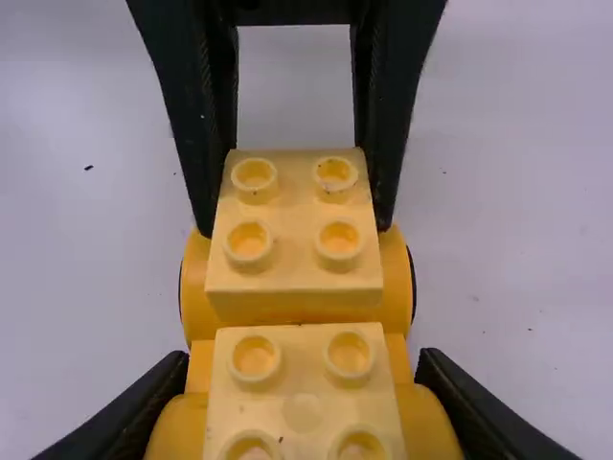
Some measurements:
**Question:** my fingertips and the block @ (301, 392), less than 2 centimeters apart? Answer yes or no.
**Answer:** No.

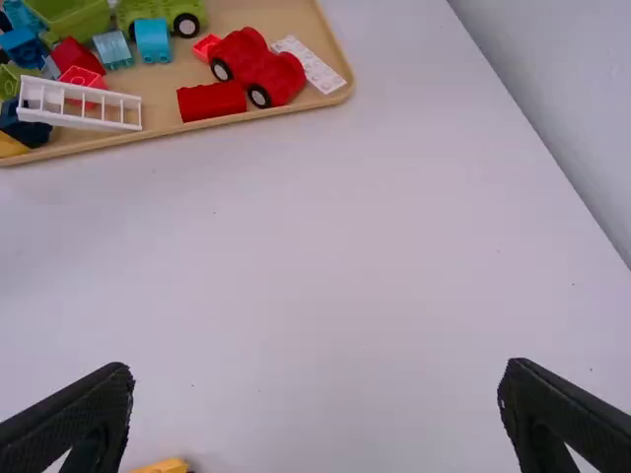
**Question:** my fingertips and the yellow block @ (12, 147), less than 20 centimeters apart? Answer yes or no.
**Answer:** No.

